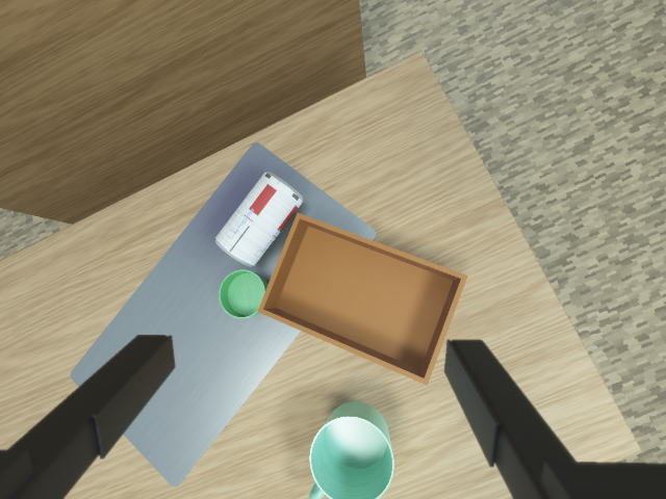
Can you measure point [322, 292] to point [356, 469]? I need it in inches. 9 inches
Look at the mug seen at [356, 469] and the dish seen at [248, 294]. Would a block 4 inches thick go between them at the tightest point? yes
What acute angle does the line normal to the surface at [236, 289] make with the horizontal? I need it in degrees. 90°
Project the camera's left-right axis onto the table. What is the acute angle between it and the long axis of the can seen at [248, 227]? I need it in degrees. 53°
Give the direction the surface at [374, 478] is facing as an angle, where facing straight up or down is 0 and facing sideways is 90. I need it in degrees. 86°
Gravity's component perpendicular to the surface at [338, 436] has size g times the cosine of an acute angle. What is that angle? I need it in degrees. 0°
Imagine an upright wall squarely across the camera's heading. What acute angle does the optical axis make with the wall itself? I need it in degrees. 11°
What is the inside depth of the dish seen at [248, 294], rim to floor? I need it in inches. 1 inch
